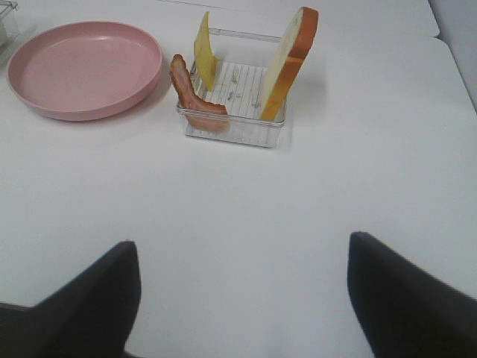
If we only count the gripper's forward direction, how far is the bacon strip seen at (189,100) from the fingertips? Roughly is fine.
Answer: Roughly 0.35 m.
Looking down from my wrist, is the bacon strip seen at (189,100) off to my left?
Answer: Yes
